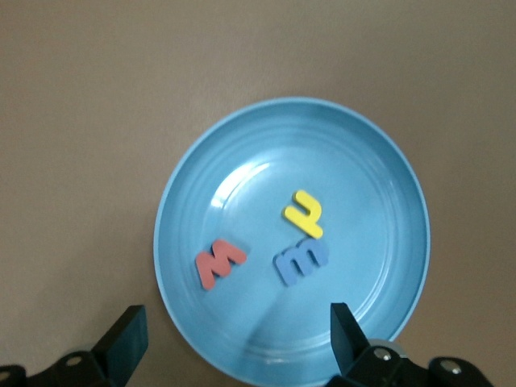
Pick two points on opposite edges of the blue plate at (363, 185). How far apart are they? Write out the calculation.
Actual size ≈ 19.6 cm
Opposite edges: (171, 316), (409, 165)
Size in the image = sqrt((409 - 171)^2 + (316 - 165)^2) = 282 px
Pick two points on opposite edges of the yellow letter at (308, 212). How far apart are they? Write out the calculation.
Actual size ≈ 2.4 cm
Opposite edges: (298, 227), (318, 200)
Size in the image = sqrt((318 - 298)^2 + (227 - 200)^2) = 34 px
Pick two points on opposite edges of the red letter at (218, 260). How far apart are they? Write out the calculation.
Actual size ≈ 3.1 cm
Opposite edges: (199, 276), (234, 247)
Size in the image = sqrt((234 - 199)^2 + (276 - 247)^2) = 45 px
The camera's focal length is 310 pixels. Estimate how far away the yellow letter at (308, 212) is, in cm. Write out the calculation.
Distance = focal length * actual size / size in the image = 310 * 2.4 / 34 = 21.9 cm
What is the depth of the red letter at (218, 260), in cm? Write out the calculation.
Distance = focal length * actual size / size in the image = 310 * 3.1 / 45 = 21.4 cm
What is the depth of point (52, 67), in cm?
20.8
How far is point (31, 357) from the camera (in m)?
0.199
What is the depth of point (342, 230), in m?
0.240
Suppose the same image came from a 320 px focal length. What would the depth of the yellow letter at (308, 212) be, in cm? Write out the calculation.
Distance = focal length * actual size / size in the image = 320 * 2.4 / 34 = 22.6 cm
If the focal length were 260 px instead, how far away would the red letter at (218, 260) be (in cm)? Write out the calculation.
Distance = focal length * actual size / size in the image = 260 * 3.1 / 45 = 17.9 cm
